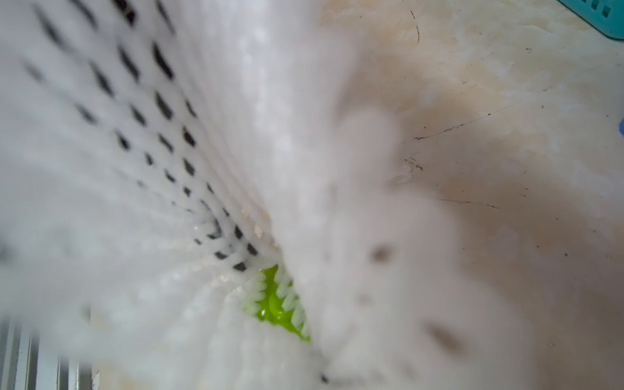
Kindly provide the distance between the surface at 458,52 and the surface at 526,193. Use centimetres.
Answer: 13.8 cm
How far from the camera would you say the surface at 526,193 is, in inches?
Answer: 7.7 in
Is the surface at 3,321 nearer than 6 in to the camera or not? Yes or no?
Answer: No
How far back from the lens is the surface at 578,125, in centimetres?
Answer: 20.8 cm
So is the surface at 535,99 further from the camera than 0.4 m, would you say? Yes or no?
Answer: No
